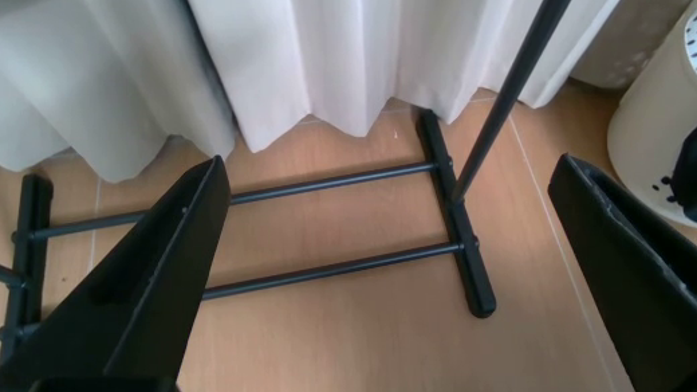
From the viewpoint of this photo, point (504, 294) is 752 millimeters away.
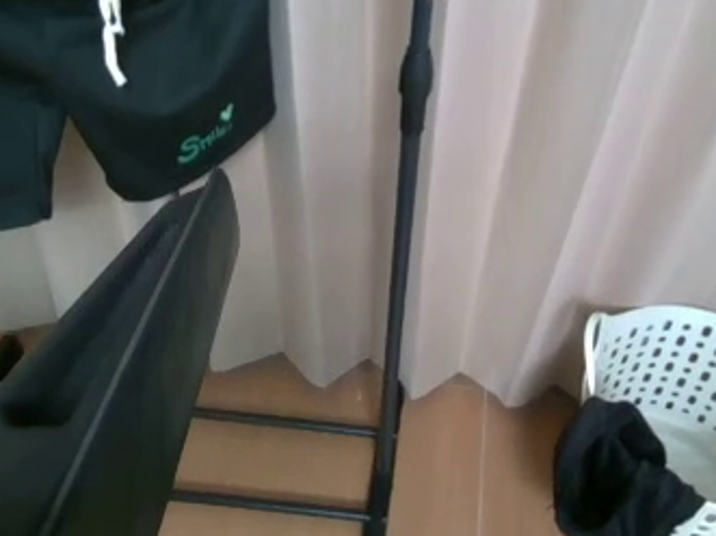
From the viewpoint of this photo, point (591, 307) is 1193 millimeters away.
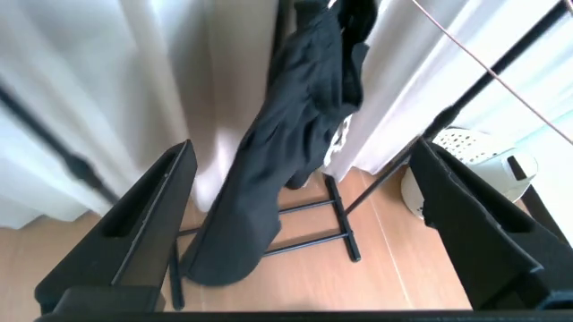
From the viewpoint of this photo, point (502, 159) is 1278 millimeters away.
